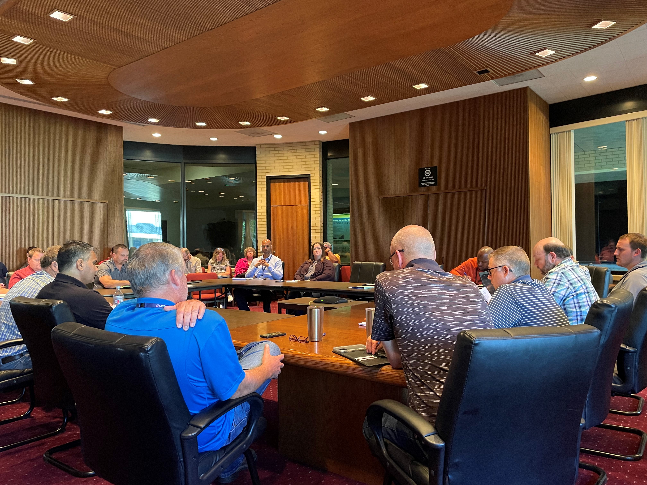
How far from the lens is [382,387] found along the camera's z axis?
2279 millimetres

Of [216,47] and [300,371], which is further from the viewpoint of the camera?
[216,47]

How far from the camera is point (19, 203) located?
8.27 metres

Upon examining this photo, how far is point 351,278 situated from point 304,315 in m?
3.79

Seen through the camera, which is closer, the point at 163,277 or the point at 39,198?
the point at 163,277

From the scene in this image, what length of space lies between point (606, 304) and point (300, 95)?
15.8 ft

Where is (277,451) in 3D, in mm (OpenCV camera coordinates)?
(-274, 1237, 2742)

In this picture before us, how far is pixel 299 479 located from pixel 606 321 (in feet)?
5.50

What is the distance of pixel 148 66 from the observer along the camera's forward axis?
501 centimetres

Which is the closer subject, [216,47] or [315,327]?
[315,327]

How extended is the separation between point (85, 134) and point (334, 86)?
5.91m

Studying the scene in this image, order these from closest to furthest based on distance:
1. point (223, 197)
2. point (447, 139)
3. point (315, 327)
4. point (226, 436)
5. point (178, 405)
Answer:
point (178, 405) → point (226, 436) → point (315, 327) → point (447, 139) → point (223, 197)

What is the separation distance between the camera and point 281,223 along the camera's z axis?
11344 millimetres

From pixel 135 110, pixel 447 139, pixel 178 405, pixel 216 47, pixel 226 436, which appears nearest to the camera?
pixel 178 405

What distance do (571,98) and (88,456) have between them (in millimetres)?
8826

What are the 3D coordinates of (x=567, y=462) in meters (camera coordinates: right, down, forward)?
(0.78, 0.71, 1.49)

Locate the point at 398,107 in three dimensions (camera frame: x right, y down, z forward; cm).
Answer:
(136, -246, 843)

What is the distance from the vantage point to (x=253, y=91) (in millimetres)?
5848

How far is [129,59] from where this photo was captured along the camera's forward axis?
4.86 metres

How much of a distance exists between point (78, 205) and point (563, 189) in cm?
913

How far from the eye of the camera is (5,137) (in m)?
8.09

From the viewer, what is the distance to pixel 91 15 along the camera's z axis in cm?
390

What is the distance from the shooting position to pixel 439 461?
1.35 meters
